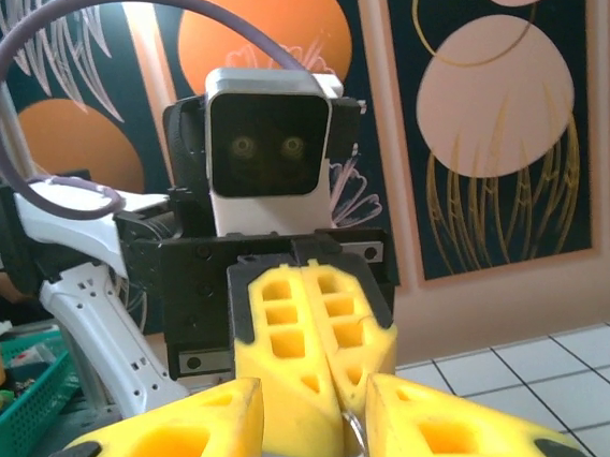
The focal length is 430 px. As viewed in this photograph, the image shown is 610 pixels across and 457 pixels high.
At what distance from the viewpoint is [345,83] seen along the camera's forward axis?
67.7 cm

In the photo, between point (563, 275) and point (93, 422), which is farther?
point (563, 275)

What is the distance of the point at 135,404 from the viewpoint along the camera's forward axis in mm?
422

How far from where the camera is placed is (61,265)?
43.6 cm

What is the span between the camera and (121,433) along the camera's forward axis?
66mm

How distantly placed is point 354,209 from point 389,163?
0.095 m

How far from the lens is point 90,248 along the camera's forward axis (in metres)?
0.361

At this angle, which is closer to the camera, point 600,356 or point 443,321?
point 600,356

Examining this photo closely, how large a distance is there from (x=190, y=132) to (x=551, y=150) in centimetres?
69.0

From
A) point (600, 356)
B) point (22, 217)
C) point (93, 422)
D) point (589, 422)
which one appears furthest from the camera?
point (93, 422)

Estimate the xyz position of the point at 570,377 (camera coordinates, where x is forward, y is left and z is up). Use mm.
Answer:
(595, -381, -213)

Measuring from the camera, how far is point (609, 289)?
766 mm

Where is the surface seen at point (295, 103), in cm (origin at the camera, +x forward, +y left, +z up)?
(14.8, 0.3, 4.3)

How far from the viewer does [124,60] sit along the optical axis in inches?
25.94

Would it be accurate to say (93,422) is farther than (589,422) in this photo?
Yes

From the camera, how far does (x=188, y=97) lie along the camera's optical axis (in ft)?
2.211

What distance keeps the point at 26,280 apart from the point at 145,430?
0.446 metres

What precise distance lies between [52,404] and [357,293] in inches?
31.29

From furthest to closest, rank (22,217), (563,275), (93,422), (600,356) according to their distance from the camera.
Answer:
(563,275), (93,422), (600,356), (22,217)

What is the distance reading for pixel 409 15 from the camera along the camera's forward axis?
65.7 centimetres

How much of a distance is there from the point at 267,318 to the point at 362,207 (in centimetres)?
60.2

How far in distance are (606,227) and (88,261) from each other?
0.821 m

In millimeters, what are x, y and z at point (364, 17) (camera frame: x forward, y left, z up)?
(655, -91, 323)
